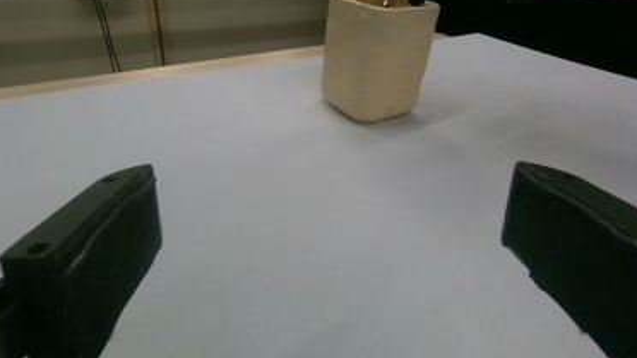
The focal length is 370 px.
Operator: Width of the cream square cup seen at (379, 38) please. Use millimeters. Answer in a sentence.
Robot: The breadth of the cream square cup seen at (379, 38) is about 94 millimetres.
